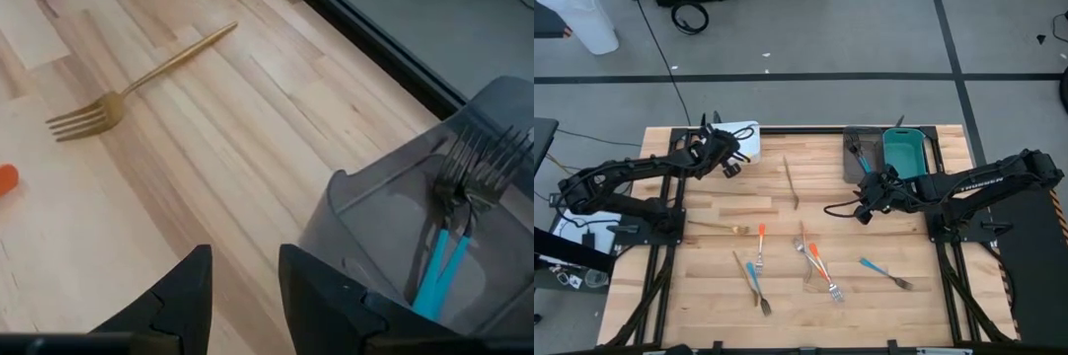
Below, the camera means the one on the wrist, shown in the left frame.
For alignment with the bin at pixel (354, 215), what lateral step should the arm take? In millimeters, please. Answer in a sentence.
The left-right offset of the bin at pixel (354, 215) with respect to the end effector is 95 millimeters right.
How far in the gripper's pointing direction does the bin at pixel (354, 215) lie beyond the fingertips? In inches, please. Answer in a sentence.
The axial distance from the jaws to the bin at pixel (354, 215) is 6.4 inches.
